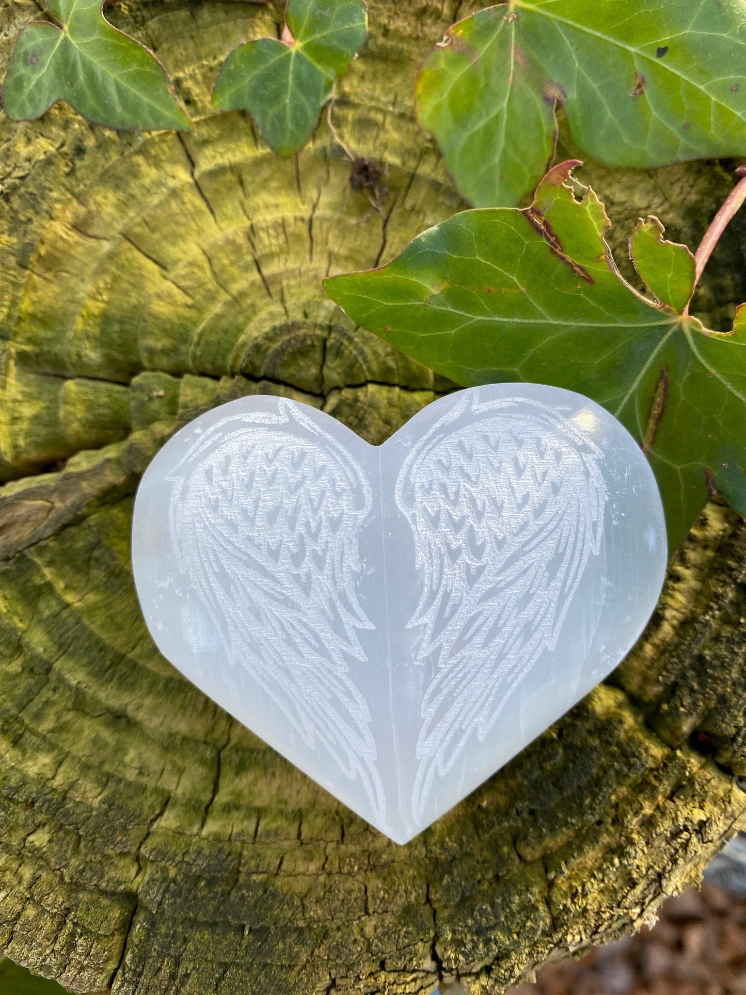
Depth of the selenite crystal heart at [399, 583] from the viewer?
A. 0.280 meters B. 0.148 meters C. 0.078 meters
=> B. 0.148 meters
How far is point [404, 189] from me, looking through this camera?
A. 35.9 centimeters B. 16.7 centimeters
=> B. 16.7 centimeters
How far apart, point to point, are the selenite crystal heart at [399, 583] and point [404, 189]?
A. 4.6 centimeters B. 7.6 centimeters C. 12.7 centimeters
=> B. 7.6 centimeters
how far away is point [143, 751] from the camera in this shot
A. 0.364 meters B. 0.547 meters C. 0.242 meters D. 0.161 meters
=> D. 0.161 meters
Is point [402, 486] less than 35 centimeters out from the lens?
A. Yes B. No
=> A. Yes
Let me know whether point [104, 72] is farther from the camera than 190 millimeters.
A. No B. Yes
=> A. No
